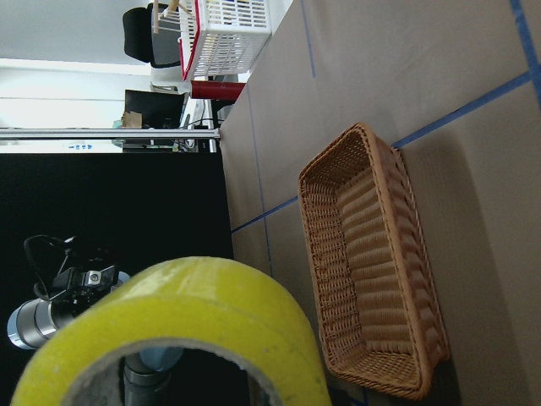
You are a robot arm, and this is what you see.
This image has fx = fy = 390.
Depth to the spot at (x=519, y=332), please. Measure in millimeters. 386 mm
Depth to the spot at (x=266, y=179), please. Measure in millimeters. 1062 mm
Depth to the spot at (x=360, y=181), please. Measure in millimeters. 620 mm
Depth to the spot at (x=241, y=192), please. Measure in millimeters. 1317 mm
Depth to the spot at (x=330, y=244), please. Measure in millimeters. 678 mm
